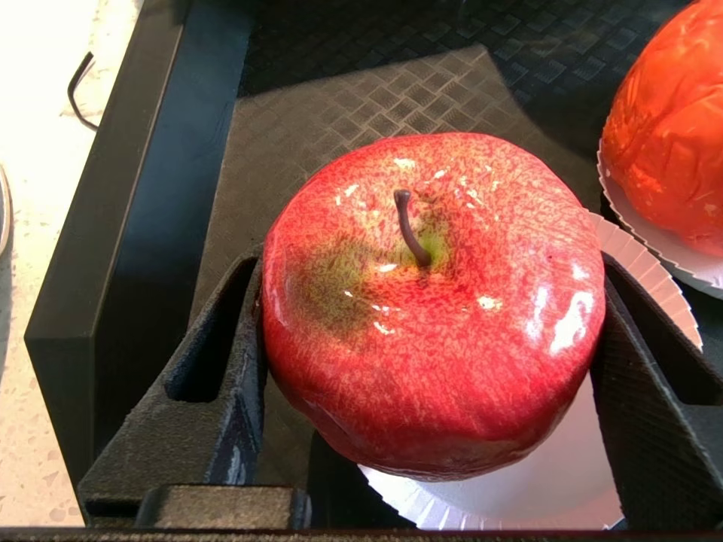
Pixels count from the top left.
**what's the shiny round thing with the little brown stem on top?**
it's a red apple, possibly a fake one.

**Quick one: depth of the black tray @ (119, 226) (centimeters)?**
roughly 17.2 cm

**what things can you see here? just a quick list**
apple, white fluted dishes, orange-red wrapped ball, black tray, gripper jaws

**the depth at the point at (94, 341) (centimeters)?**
roughly 15.6 cm

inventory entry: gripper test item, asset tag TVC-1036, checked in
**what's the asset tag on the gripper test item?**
the asset tag is TVC-1036.

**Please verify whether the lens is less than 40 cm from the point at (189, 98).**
yes

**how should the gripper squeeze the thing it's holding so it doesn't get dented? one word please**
gently

